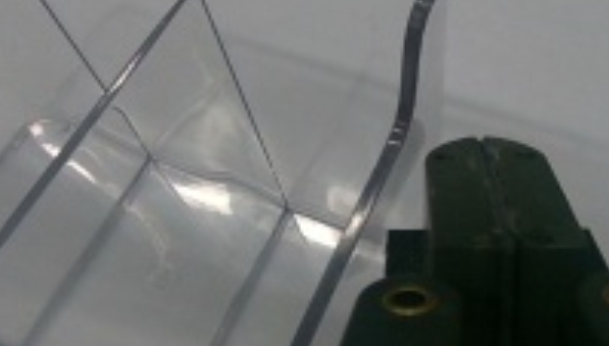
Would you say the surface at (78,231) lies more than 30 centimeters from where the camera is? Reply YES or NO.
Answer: NO
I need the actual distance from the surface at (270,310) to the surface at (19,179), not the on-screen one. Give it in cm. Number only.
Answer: 8.2
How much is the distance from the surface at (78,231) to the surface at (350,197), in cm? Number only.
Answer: 7.1
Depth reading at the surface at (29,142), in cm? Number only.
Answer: 20.3
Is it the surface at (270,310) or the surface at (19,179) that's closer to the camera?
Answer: surface at (270,310)
